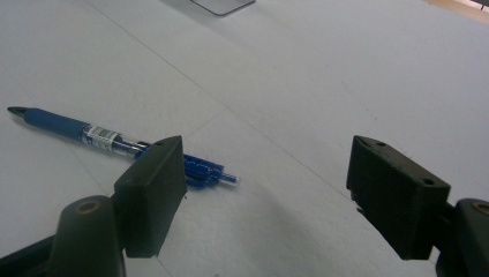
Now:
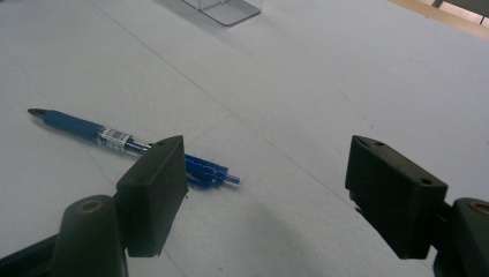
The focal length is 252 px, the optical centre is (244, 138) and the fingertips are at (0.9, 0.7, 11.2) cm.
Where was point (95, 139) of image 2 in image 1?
[80, 137]
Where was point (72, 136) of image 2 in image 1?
[57, 135]
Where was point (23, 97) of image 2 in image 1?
[3, 95]
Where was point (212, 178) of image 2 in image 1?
[207, 177]
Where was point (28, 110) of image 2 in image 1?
[8, 108]
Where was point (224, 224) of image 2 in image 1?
[220, 226]
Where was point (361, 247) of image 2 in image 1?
[367, 248]
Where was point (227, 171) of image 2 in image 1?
[223, 169]
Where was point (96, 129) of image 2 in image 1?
[81, 128]
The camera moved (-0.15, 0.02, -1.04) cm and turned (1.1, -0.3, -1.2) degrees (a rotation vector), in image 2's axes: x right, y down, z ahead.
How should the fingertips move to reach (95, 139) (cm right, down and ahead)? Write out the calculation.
Same point in image 1: (80, 137)
Lens distortion: small
Corrected for the turn = (80, 137) rotated by (-1.1, 0.3, 1.2) degrees = (82, 138)
Parallax in x = 82 - 95 = -13 px
Pixels from centre = 82 - 244 = -162 px
Depth = (focal length × move right - pixels from centre × move ahead) / parallax = (252 × (-0.15) - (-162) × (-1.04)) / (-13) = (-37.8 - 168.48) / (-13) = -206.28 / (-13) = 15.9 cm
Right of the camera = (x - centre x) × depth / focal length = (95 - 244) × 15.9 / 252 = -9.4 cm
Down from the camera = (y - centre y) × depth / focal length = (139 - 138) × 15.9 / 252 = 0.1 cm
From the fingertips = (right, down, depth) - fingertips = (-9.4, 0.1, 15.9) - (0.9, 0.7, 11.2) = (-10.3, -0.6, 4.7) cm
Is that point where the fingertips would close? no
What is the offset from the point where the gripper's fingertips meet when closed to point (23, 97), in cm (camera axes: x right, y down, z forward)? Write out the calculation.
Same point in image 1: (3, 95)
Lens distortion: small
Corrected for the turn = (3, 95) rotated by (-1.1, 0.3, 1.2) degrees = (7, 95)
Parallax in x = 7 - 23 = -16 px
Pixels from centre = 7 - 244 = -237 px
Depth = (focal length × move right - pixels from centre × move ahead) / parallax = (252 × (-0.15) - (-237) × (-1.04)) / (-16) = (-37.8 - 246.48) / (-16) = -284.28 / (-16) = 17.8 cm
Right of the camera ≈ -15.8 cm
Down from the camera ≈ -2.9 cm
From the fingertips = (right, down, depth) - fingertips = (-15.8, -2.9, 17.8) - (0.9, 0.7, 11.2) = (-16.7, -3.6, 6.6) cm
Is that point where the fingertips would close? no
